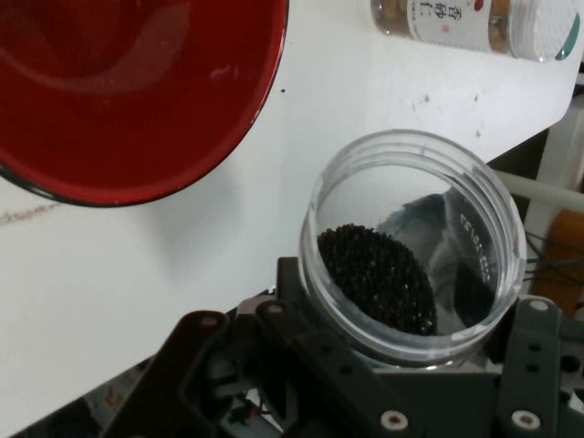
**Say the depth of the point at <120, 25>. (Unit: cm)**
Close to 25.6 cm.

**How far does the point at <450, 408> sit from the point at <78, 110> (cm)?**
20.3 cm or so.

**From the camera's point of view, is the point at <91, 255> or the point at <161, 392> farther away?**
The point at <91, 255>, I'd say.

